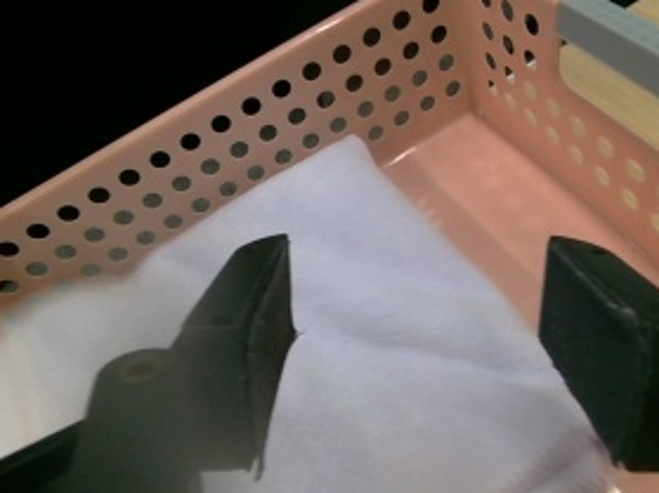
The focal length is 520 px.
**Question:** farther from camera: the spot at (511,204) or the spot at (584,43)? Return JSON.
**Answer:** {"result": "spot at (511,204)"}

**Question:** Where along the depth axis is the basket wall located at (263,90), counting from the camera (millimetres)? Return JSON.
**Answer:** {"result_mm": 226}

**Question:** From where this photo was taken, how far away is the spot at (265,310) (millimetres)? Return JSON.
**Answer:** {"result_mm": 83}

